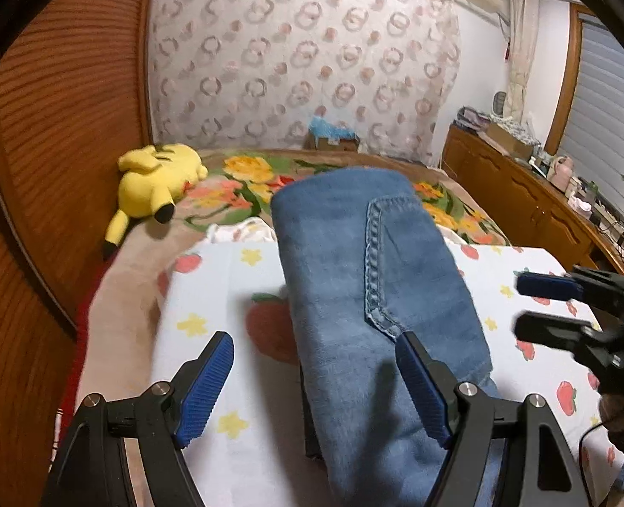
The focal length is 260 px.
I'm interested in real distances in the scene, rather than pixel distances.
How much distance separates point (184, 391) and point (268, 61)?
6.270 ft

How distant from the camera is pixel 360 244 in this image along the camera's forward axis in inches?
5.86

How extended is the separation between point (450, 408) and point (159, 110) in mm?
2124

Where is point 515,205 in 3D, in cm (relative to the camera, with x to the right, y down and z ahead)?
(128.5, -32.8, 128.5)

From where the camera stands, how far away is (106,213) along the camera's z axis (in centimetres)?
59.6

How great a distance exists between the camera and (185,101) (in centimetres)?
148.3

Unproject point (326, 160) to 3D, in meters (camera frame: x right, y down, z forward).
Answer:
(0.066, -0.445, 1.201)

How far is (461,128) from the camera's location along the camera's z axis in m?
1.741

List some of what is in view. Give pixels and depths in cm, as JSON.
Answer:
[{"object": "yellow plush toy", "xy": [154, 184], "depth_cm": 62.6}, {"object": "strawberry-print sheet", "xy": [218, 290], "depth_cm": 23.7}, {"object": "folded blue jeans", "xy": [363, 282], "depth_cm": 13.7}]

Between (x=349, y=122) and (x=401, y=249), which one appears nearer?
(x=401, y=249)

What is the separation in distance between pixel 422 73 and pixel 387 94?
1.159 feet

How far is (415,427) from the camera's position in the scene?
0.352ft

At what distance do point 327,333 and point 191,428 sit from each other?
0.077 metres

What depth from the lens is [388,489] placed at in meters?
0.087

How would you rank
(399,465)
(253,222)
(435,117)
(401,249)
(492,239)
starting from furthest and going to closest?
(435,117) → (492,239) → (253,222) → (401,249) → (399,465)

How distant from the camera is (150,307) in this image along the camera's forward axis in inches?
17.18

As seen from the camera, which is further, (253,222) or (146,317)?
(253,222)

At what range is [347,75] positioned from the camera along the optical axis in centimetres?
155.1
